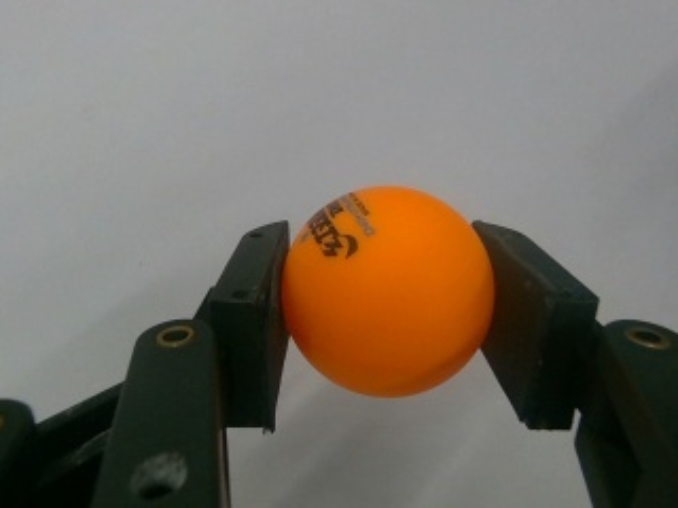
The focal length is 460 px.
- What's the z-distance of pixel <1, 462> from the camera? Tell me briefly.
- The z-distance from the camera to pixel <1, 462> is 5.1 cm.
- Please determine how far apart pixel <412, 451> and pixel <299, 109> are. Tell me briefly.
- Straight-line distance, pixel <412, 451> to pixel <299, 109>: 15.2 cm.
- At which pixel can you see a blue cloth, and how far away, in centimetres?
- I don't see any blue cloth in this image.
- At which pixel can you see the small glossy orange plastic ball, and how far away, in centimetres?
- <388, 288>, 7.7 cm
